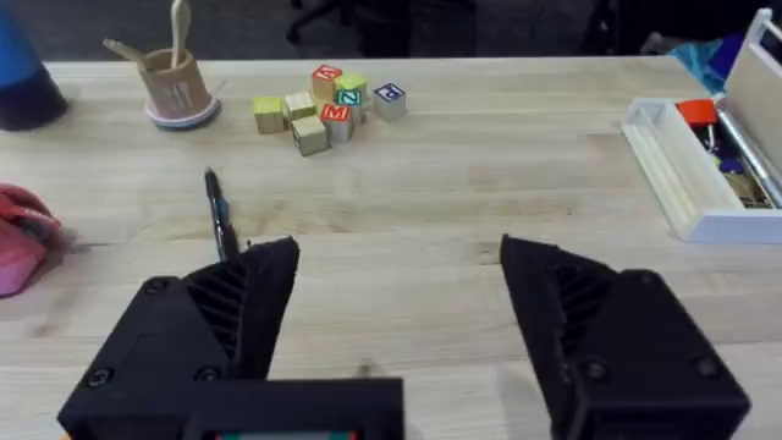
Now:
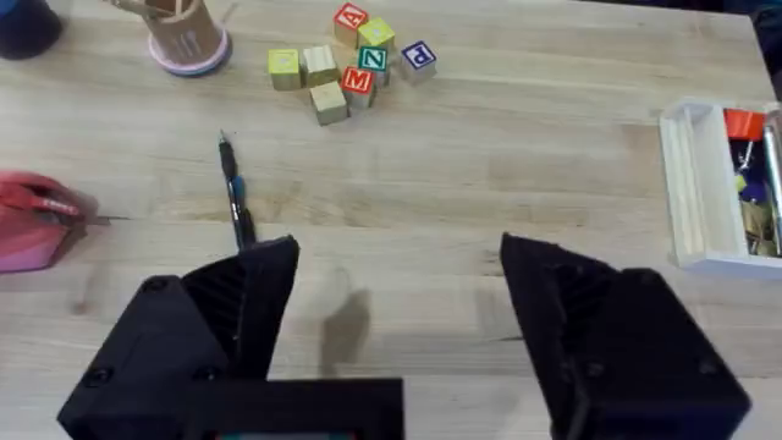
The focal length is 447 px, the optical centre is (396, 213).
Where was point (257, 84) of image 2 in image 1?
[243, 132]
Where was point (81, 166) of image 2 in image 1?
[66, 205]
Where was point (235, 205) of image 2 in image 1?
[219, 221]
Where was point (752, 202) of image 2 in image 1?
[732, 172]
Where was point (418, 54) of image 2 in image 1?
[389, 91]
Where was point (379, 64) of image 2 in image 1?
[354, 100]
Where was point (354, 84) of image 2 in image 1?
[333, 115]
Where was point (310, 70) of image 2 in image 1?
[292, 108]
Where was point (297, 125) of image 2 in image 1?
[281, 157]
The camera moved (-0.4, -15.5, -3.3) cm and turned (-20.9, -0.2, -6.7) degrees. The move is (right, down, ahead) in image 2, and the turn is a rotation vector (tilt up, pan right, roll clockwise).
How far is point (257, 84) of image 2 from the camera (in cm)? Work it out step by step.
Match in image 1: (243, 132)
Lens distortion: small
Corrected for the turn = (243, 132) rotated by (20.9, 0.2, 6.7) degrees = (243, -78)
Parallax in y = -78 - 84 = -162 px
Pixels from centre = -78 - 213 = -291 px
Depth = (focal length * move down - pixels from centre * move ahead) / parallax = (447 * (-15.5) - (-291) * (-3.3)) / (-162) = (-6928.5 - 960.3) / (-162) = -7888.8 / (-162) = 48.7 cm
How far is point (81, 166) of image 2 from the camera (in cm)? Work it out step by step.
Match in image 1: (66, 205)
Lens distortion: small
Corrected for the turn = (66, 205) rotated by (20.9, 0.2, 6.7) degrees = (51, -10)
Parallax in y = -10 - 166 = -176 px
Pixels from centre = -10 - 213 = -223 px
Depth = (focal length * move down - pixels from centre * move ahead) / parallax = (447 * (-15.5) - (-223) * (-3.3)) / (-176) = (-6928.5 - 735.9) / (-176) = -7664.4 / (-176) = 43.5 cm
